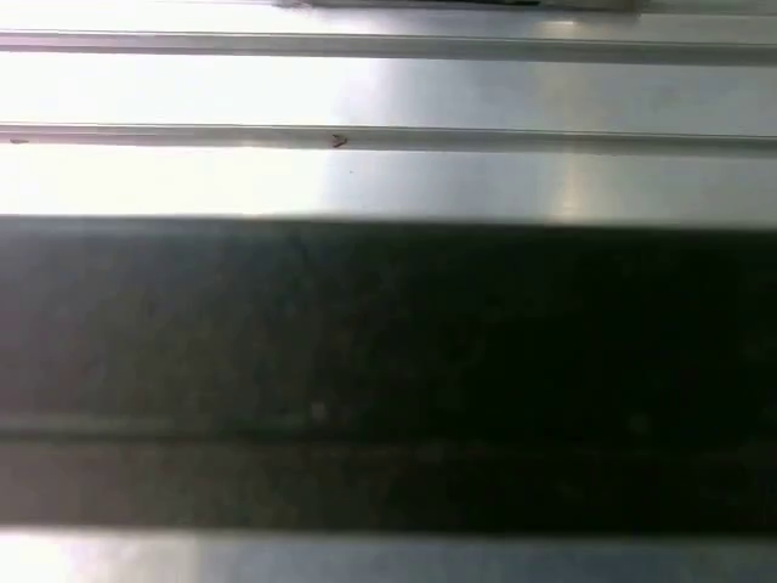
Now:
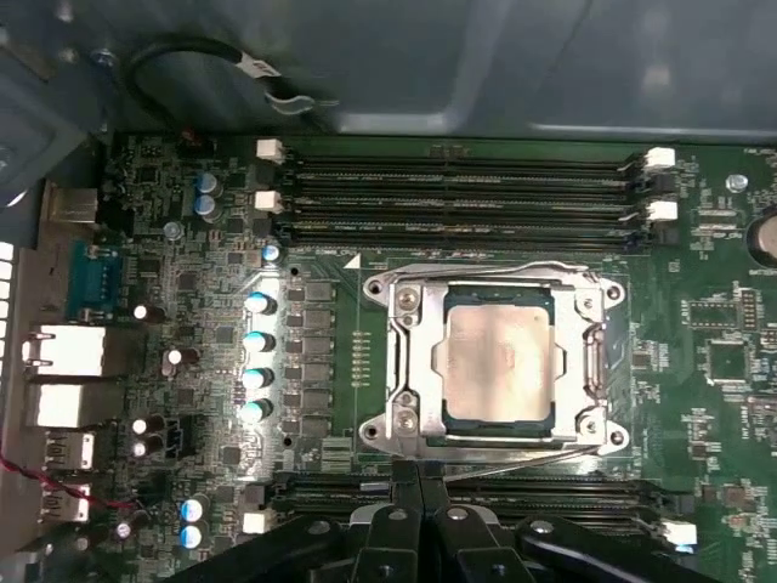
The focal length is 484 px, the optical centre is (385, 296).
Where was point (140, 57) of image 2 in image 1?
out of view
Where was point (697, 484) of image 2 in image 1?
out of view
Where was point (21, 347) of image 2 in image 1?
out of view
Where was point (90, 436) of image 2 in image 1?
out of view
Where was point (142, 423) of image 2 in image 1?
out of view
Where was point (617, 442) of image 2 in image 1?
out of view
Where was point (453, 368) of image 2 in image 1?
out of view
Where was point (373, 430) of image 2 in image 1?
out of view
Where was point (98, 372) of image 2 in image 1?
out of view
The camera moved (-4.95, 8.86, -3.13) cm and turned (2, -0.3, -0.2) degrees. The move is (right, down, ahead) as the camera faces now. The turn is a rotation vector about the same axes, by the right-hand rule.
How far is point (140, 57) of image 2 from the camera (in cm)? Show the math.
In image 1: out of view, so can't triangulate
Estimated depth ~ 13.9 cm
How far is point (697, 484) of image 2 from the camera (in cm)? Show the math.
In image 1: out of view, so can't triangulate
Estimated depth ~ 18.3 cm
